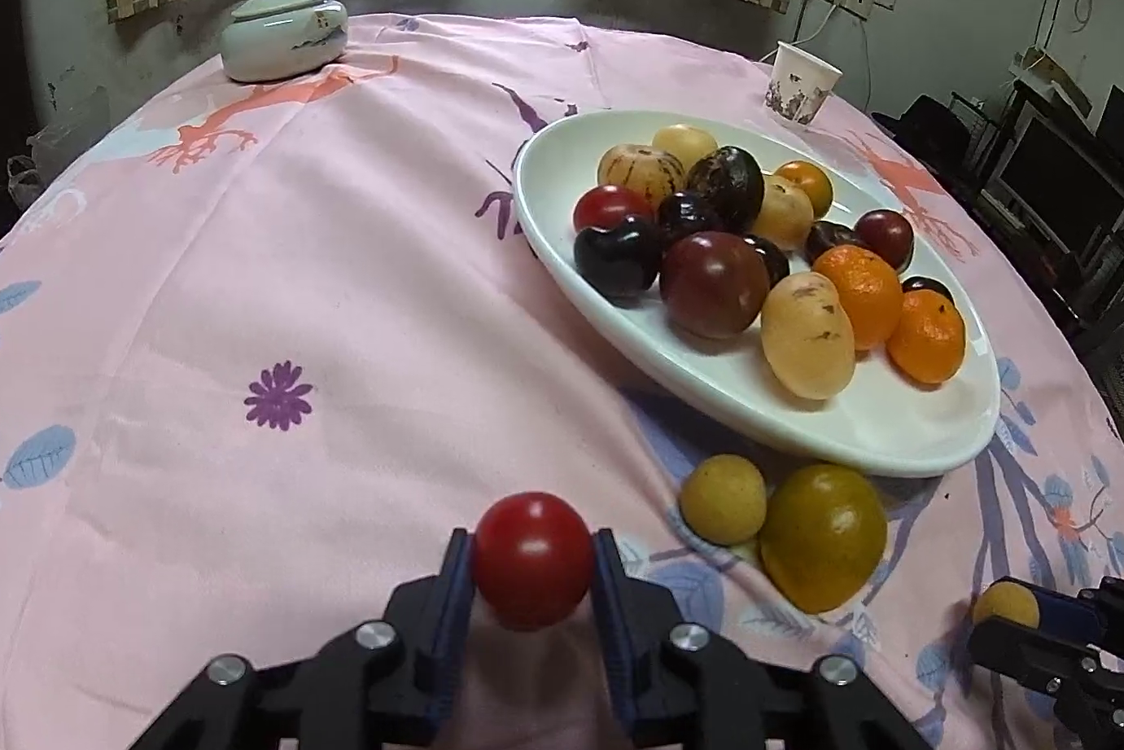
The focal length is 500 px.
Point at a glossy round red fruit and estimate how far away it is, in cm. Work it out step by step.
Pixel: (531, 564)
Edge pixels: (473, 561), (592, 561)
Apparent size = 592 - 473 = 119 px
True size ≈ 2.7 cm
Depth = focal length * true size / apparent size = 500 * 2.7 / 119 = 11.3 cm
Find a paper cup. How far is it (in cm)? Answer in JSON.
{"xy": [803, 79], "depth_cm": 34.8}
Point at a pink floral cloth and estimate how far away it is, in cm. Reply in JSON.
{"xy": [269, 347], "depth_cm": 16.5}
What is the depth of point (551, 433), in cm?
15.6
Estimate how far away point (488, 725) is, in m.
0.10
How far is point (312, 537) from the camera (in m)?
0.13
